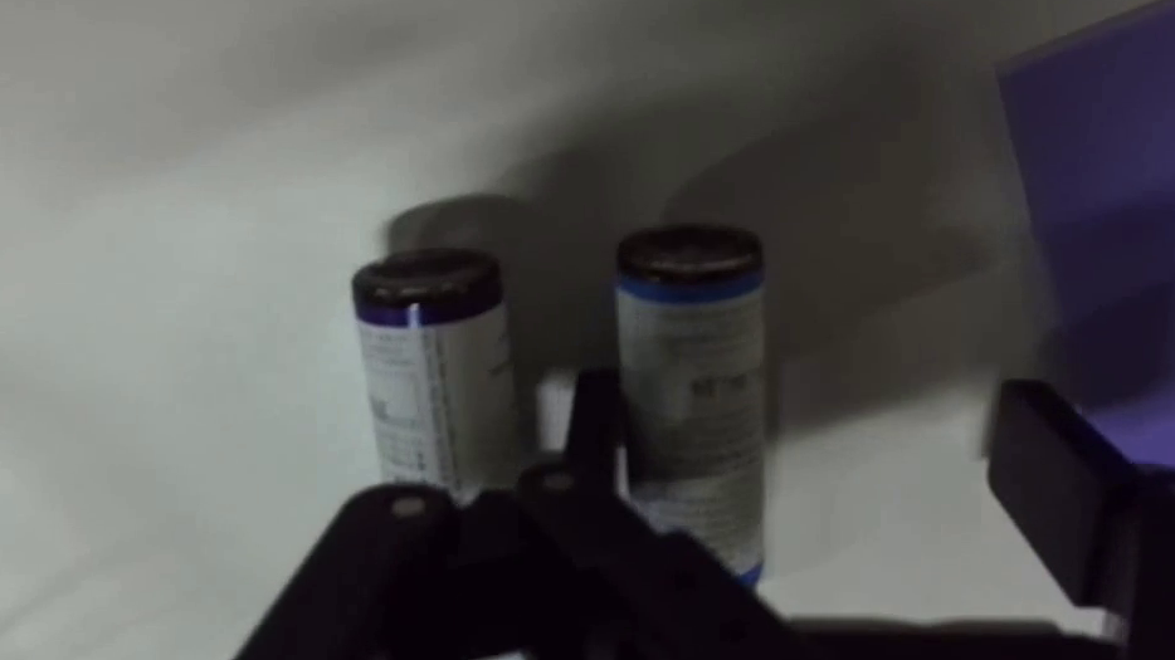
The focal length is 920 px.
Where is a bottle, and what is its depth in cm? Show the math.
Location: (696, 401)
Opposite edges: (626, 407), (766, 404)
Size in the image = sqrt((766 - 626)**2 + (407 - 404)**2) = 140 px
Physical size ~ 2.2 cm
Depth = focal length * physical size / size in the image = 920 * 2.2 / 140 = 14.5 cm
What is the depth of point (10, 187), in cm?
15.7
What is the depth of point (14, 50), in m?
0.149
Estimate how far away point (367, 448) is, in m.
0.174
